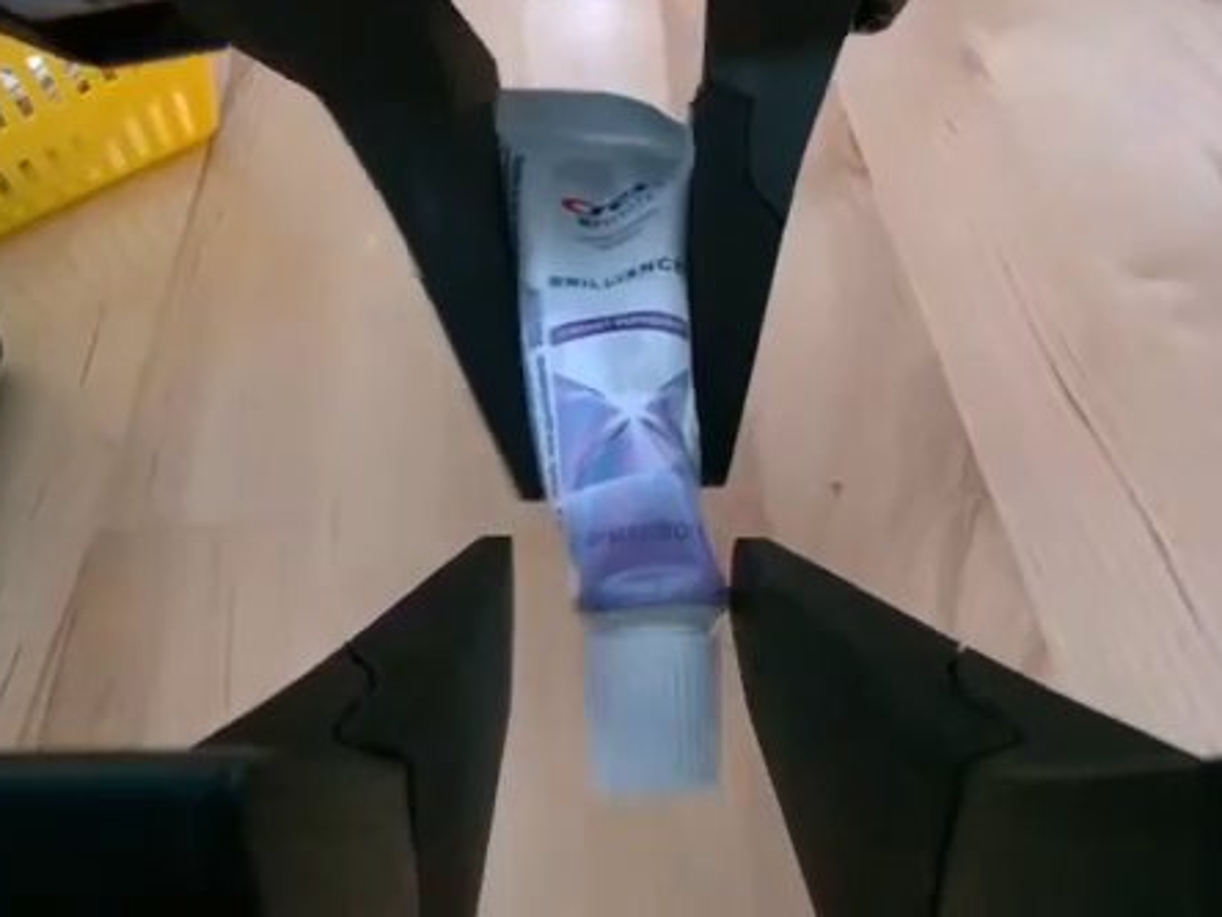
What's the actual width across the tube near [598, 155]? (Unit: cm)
About 1.9 centimeters, judging by the image.

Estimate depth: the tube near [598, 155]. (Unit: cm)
The camera is 11.7 centimeters from the tube near [598, 155].

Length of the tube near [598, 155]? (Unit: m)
It comes to about 0.088 meters.

